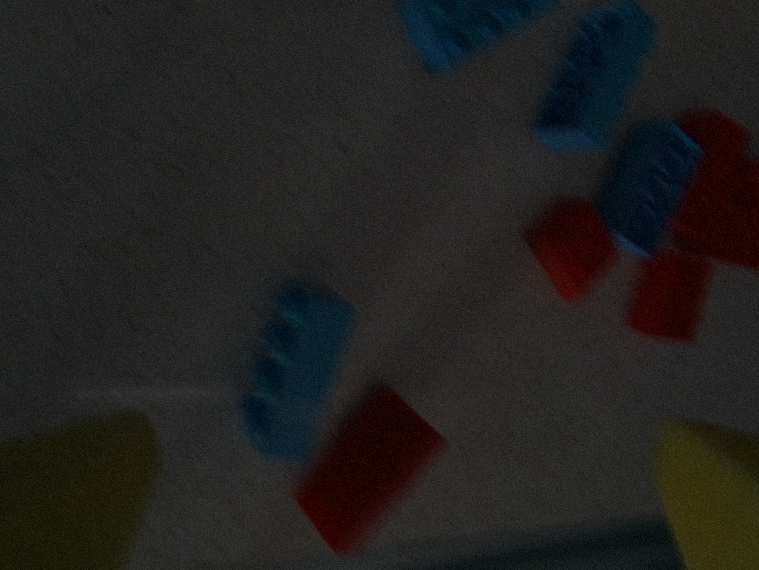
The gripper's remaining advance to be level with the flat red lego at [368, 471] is 0.082 metres.
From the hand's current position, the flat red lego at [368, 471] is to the left.
